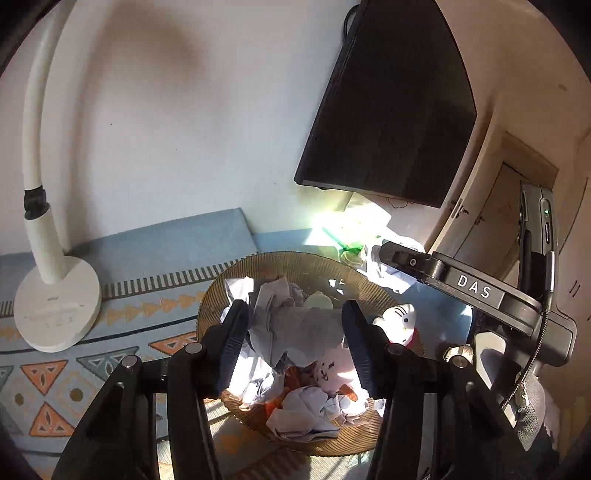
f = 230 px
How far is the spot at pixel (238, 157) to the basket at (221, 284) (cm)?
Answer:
Roughly 21.7 centimeters.
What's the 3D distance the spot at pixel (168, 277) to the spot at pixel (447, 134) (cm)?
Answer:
Roughly 82.7 centimeters.
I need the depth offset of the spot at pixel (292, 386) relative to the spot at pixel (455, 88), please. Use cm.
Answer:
Roughly -24.4 centimeters.
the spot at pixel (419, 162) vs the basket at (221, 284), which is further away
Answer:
The spot at pixel (419, 162).
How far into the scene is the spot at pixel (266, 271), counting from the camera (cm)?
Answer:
Roughly 30.0 centimeters.
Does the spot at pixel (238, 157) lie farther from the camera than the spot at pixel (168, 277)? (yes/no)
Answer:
Yes.
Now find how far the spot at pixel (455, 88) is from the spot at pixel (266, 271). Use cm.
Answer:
Roughly 74.0 centimeters.
